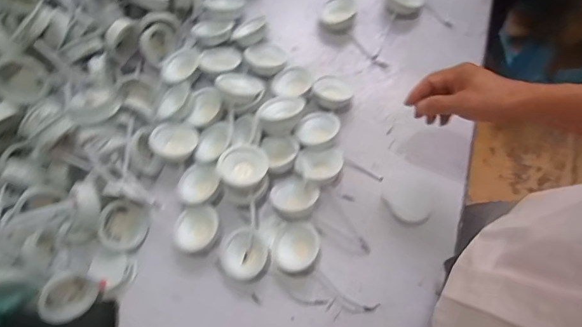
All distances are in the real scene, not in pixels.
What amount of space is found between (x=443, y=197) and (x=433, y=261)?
101 mm

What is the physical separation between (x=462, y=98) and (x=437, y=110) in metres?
0.03

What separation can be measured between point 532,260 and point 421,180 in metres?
0.33

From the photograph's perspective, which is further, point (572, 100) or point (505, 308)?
point (572, 100)

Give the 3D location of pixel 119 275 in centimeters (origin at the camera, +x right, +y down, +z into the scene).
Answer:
(-25.2, 16.4, 57.8)

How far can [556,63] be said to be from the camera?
1.29 metres

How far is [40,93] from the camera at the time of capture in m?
0.58

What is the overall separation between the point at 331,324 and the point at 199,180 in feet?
0.95

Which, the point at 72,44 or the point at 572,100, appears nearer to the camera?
the point at 572,100

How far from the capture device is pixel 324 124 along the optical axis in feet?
2.09

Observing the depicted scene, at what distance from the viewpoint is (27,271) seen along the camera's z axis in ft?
1.85

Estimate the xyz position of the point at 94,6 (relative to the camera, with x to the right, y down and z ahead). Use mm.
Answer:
(-315, -252, 633)

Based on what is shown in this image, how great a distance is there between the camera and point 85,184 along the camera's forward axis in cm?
55.2

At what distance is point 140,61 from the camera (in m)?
0.69

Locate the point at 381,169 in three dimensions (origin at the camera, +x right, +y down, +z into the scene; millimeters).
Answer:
(145, 9, 634)

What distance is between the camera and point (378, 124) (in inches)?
25.94

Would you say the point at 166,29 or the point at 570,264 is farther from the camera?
the point at 166,29

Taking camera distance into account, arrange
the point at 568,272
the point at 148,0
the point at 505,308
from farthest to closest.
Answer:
1. the point at 148,0
2. the point at 505,308
3. the point at 568,272

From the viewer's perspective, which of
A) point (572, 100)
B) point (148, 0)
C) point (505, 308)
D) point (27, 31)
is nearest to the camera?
point (505, 308)

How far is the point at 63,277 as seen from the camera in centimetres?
54.4

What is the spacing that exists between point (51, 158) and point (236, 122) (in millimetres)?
276

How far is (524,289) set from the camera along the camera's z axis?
0.30 meters

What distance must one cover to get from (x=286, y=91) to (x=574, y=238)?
18.79 inches
